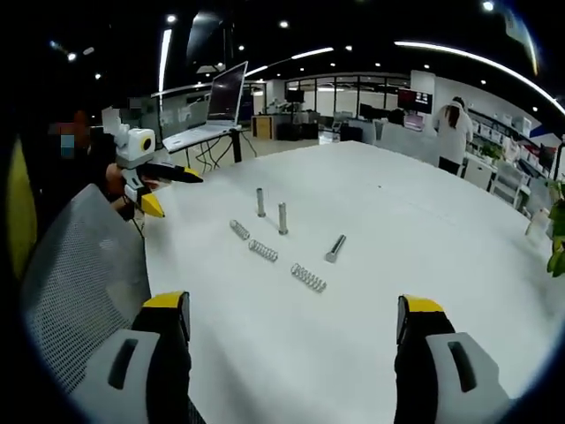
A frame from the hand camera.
Query: What is the distance between the camera and the point at (281, 124)? Use meters.
Result: That's 4.80 m.
Query: Checking: how far is the point at (250, 81) from my camera right now? Use meters.
Result: That's 5.02 m.
Query: Estimate depth: the point at (284, 356). Use meters.
Result: Roughly 0.16 m from the viewpoint.
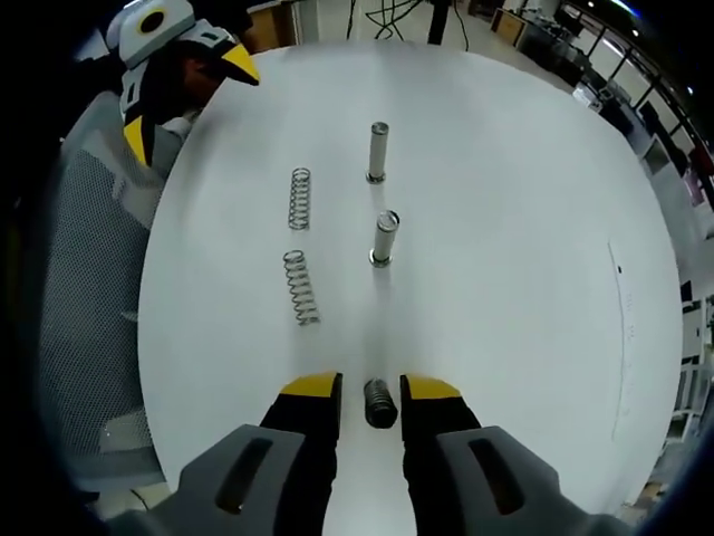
Query: What is the distance between the camera and the point at (181, 155)? Use meters.
Result: That's 0.21 m.
Query: Checking: how far is the point at (427, 179) from my camera right now? Use meters.
Result: That's 0.19 m.
Query: Estimate depth: the point at (514, 226). Use meters.
Result: Roughly 0.19 m from the viewpoint.
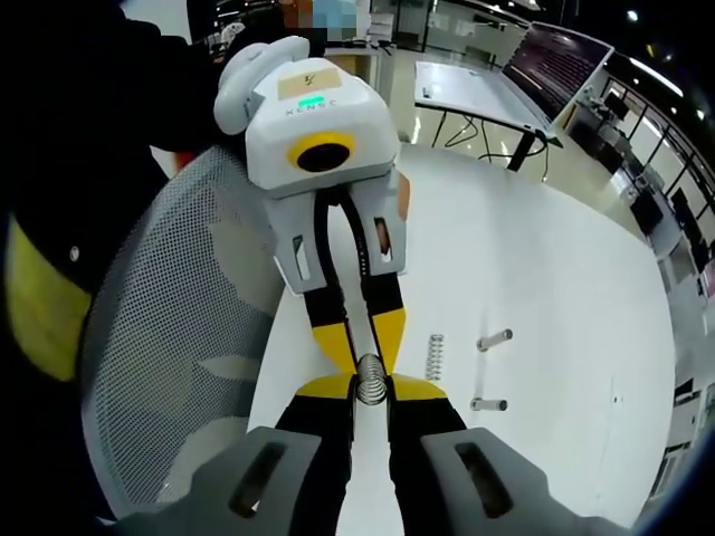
Query: What is the distance between the camera and the point at (502, 149)? Use meters.
Result: That's 1.84 m.
Query: Checking: how far is the point at (375, 390) from my camera right now? Use meters.
Result: That's 0.12 m.
Query: Estimate depth: the point at (422, 323). Use meters.
Result: Roughly 0.27 m from the viewpoint.
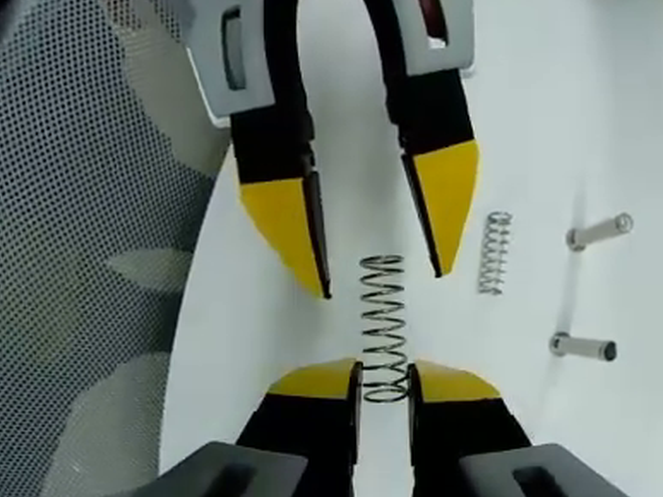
Query: What is the distance between the camera and the point at (466, 396)? Use meters.
Result: That's 0.08 m.
Query: Checking: how far is the point at (377, 95) from my camera right now? Use meters.
Result: That's 0.24 m.
Query: Estimate depth: the point at (180, 407). Use meters.
Result: Roughly 0.22 m from the viewpoint.
